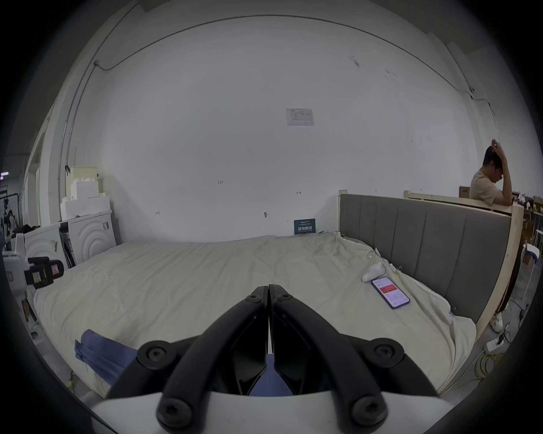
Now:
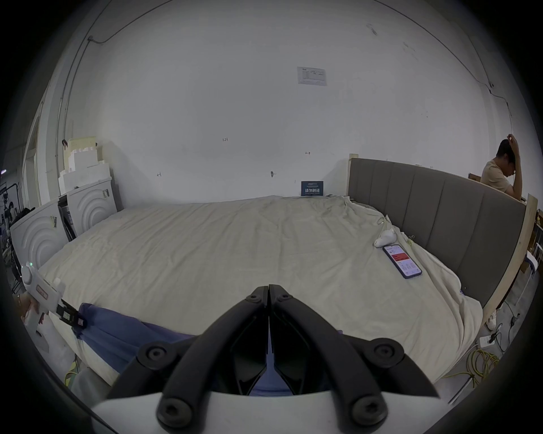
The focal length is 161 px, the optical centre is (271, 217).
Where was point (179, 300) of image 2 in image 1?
[179, 336]
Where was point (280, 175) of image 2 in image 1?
[273, 215]
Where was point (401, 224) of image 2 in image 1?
[390, 256]
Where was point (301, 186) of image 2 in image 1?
[293, 225]
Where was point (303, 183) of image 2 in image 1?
[295, 222]
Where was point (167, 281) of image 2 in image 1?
[167, 318]
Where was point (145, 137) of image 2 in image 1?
[145, 175]
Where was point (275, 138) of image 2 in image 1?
[267, 179]
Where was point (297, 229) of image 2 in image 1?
[289, 270]
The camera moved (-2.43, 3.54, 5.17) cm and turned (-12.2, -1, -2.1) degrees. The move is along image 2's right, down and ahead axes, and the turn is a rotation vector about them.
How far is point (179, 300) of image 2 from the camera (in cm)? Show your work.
Same point in image 1: (179, 336)
Lens distortion: too large to triangulate
Estimated depth ≈ 32.8 cm
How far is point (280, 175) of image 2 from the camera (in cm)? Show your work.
Same point in image 1: (273, 215)
Lens distortion: small
With the camera's turn undone = (273, 215) rotated by (12.2, 1, 2.1) degrees = (277, 180)
Shift in y = 180 - 175 = 5 px, too small to triangulate
Estimated depth ≈ 117.7 cm
